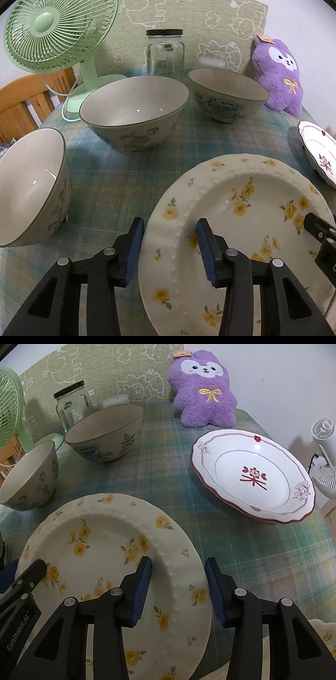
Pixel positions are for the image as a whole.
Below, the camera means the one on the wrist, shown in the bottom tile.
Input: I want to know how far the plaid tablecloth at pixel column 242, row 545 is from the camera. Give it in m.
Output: 0.147 m
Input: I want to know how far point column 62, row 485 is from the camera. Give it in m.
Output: 0.223 m
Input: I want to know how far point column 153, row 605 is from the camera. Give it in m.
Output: 0.109 m
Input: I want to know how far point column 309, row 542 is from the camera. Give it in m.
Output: 0.137 m
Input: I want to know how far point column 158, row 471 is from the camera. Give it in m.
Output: 0.215 m
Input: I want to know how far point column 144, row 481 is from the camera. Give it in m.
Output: 0.206 m
